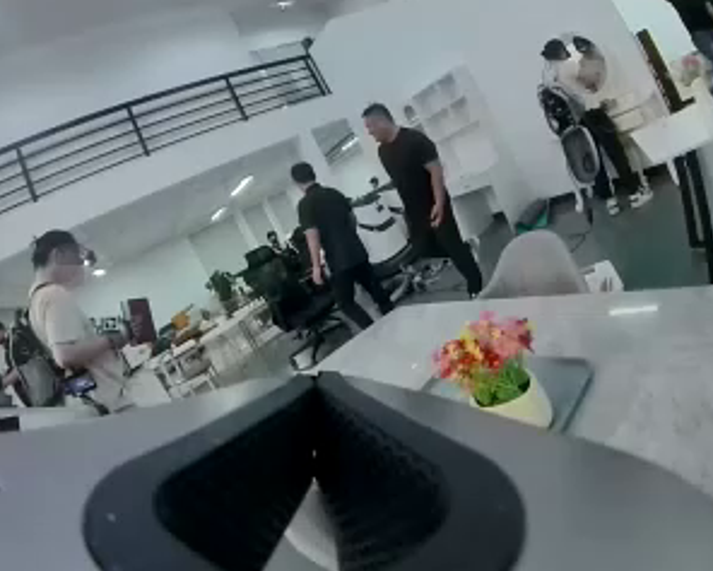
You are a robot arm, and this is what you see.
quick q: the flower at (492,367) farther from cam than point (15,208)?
no
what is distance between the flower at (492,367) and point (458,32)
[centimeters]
roughly 397.4 cm
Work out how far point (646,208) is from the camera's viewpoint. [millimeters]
It's roughly 2500 mm from the lens.
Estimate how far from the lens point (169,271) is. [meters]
Depth: 5.399 m.
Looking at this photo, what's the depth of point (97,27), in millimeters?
It's about 3368 mm away.
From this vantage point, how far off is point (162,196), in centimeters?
Point (162,196) sits about 413.6 cm away.
